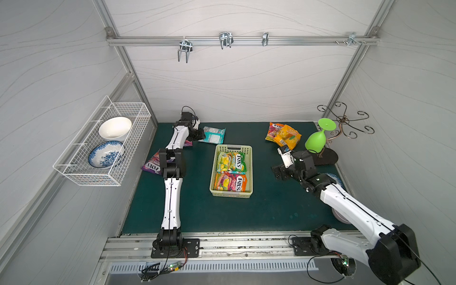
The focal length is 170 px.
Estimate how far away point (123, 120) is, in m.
0.720
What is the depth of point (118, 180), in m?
0.591
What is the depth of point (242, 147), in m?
1.024
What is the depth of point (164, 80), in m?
1.009
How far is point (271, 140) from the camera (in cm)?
114.7
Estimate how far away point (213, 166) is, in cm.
92.6
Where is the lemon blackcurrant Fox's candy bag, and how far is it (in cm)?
(234, 182), 93.0 cm
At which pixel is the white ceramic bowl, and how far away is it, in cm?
(111, 128), 78.6 cm
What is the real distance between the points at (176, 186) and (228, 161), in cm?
35.8
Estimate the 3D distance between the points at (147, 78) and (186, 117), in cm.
33.9
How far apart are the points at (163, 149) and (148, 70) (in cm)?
53.0
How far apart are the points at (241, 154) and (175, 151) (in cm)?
44.2
